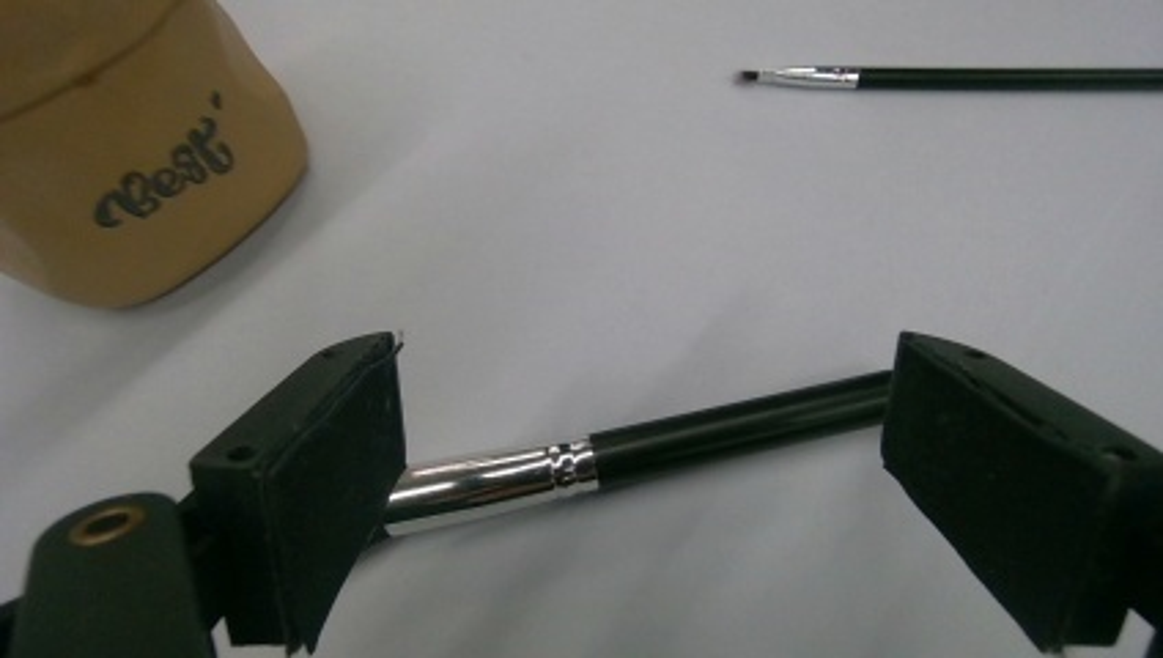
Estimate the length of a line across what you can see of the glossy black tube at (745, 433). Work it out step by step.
Actual size ≈ 1.0 cm
Opposite edges: (739, 405), (749, 450)
Apparent size = √((749 − 739)² + (450 − 405)²) = 46 px
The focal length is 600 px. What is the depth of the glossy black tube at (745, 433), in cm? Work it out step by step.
Distance from the camera = focal length × actual size ÷ apparent size = 600 × 1.0 ÷ 46 = 13.0 cm
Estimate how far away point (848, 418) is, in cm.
13.3
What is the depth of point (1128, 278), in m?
0.152
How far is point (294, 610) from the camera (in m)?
0.066
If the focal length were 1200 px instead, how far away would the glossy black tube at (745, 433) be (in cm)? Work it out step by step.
Distance from the camera = focal length × actual size ÷ apparent size = 1200 × 1.0 ÷ 46 = 26.1 cm
